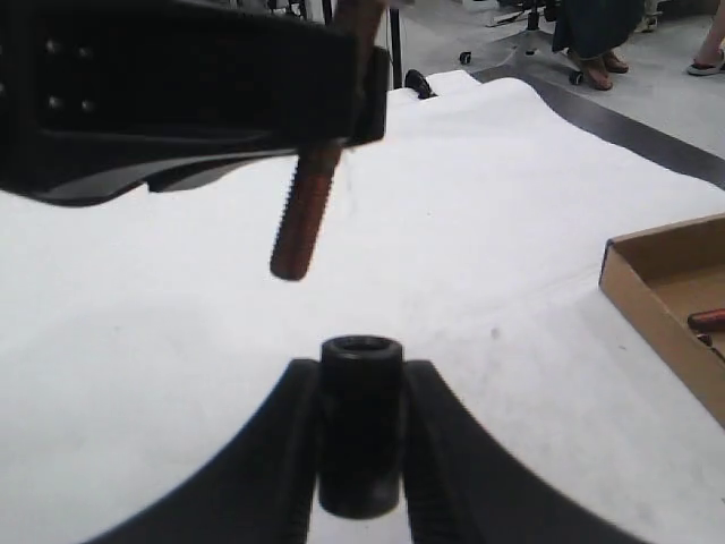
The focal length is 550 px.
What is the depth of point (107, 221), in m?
0.517
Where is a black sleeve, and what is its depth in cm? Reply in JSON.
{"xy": [360, 425], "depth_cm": 10.5}
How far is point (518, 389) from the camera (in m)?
0.327
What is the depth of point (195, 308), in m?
0.408
